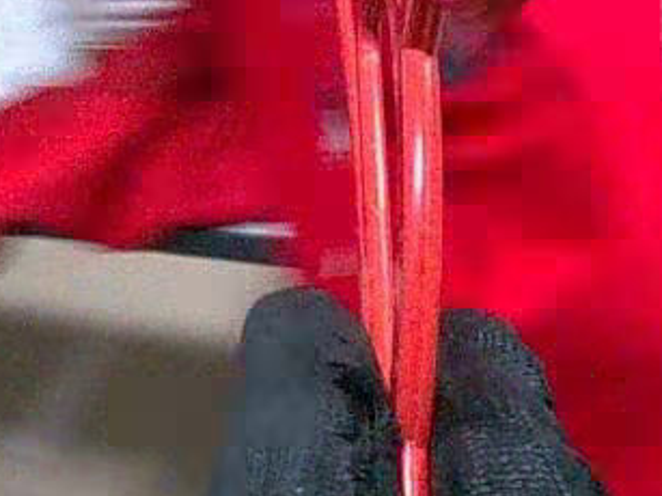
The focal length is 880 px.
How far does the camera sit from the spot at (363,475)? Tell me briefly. From the lens, the spot at (363,475) is about 2.4 in away.
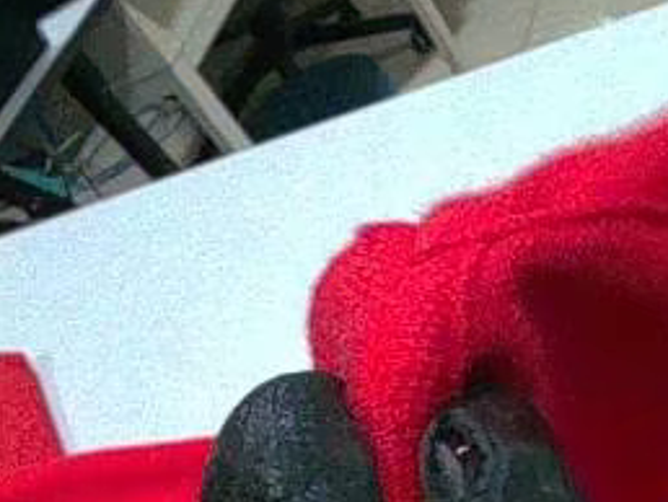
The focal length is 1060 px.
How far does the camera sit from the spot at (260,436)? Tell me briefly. From the lens, the spot at (260,436) is about 2.9 in away.
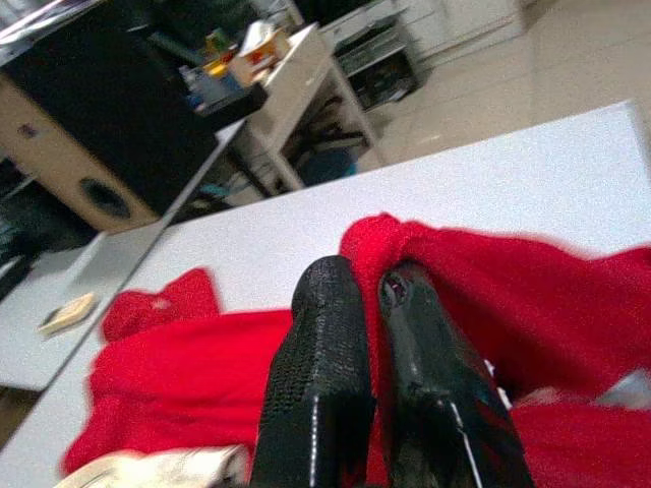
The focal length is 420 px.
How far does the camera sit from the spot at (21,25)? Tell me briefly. From the lens, the spot at (21,25) is about 28.3 in away.
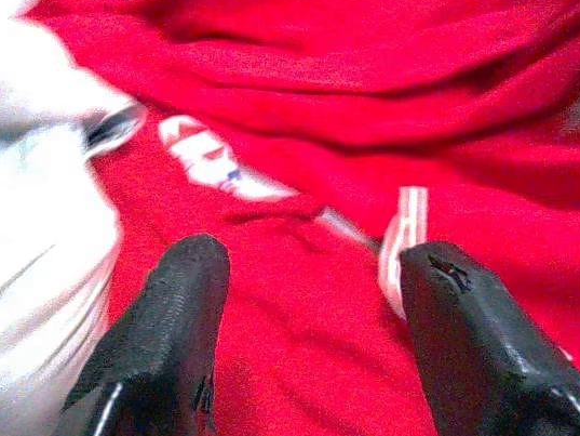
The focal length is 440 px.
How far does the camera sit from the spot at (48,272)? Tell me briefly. From the lens, the spot at (48,272) is about 5.6 in away.
